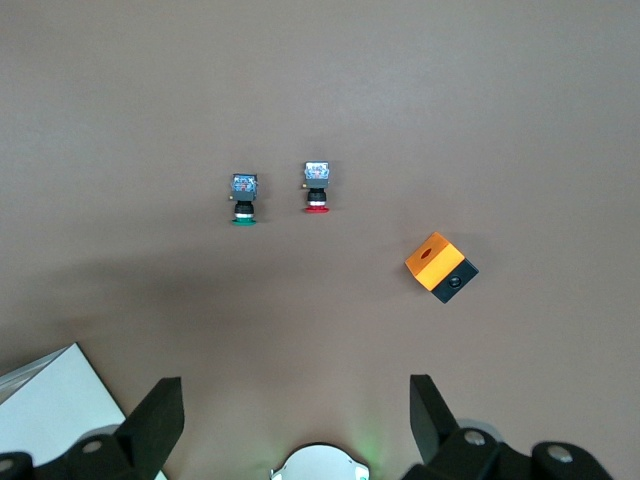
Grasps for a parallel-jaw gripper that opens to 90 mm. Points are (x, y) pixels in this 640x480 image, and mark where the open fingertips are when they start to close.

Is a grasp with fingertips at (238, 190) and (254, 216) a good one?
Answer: No

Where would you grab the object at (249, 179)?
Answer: [[229, 198], [263, 198]]

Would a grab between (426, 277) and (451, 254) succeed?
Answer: No

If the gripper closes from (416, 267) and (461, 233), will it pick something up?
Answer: No

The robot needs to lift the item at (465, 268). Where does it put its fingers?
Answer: [[420, 285], [465, 253]]

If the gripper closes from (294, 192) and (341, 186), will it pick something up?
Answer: Yes

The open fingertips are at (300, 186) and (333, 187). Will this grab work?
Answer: Yes

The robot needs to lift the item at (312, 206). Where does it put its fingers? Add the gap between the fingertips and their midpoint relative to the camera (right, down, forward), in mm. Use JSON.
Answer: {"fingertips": [[300, 187], [333, 187]], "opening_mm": 52, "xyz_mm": [-8, -85, 605]}

